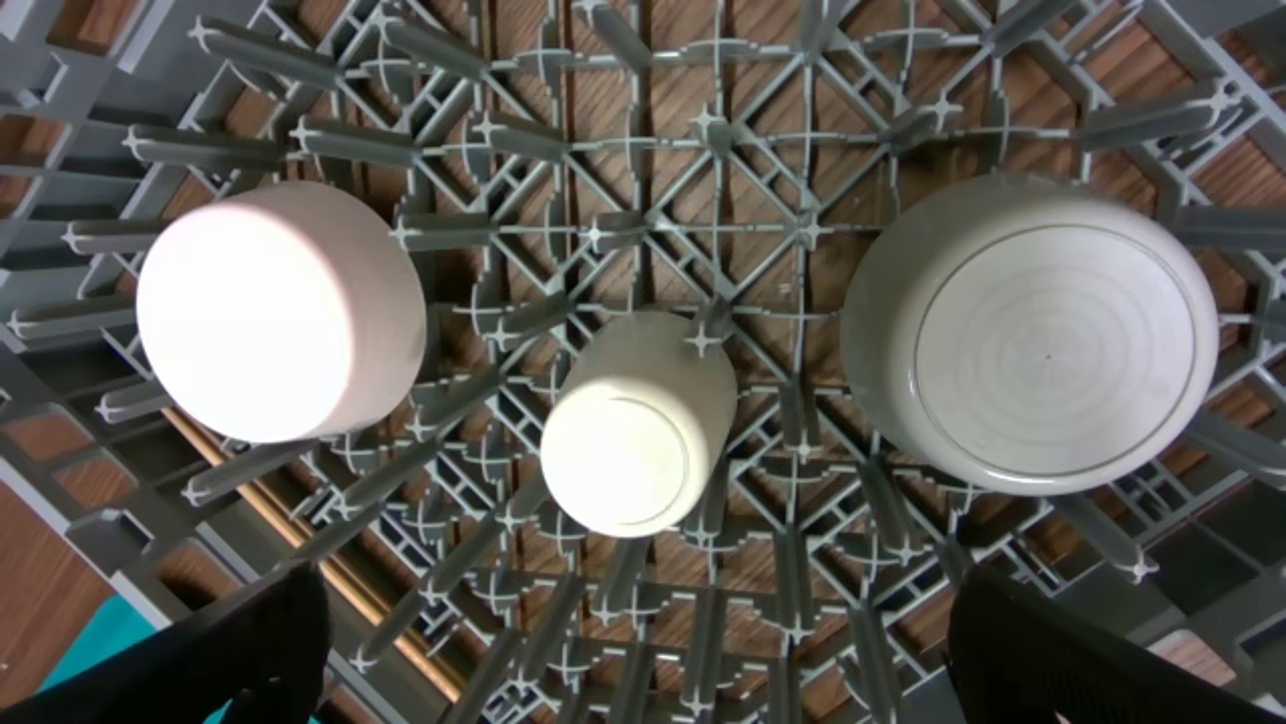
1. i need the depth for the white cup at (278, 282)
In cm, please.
25.2 centimetres
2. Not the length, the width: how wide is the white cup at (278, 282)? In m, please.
0.112 metres
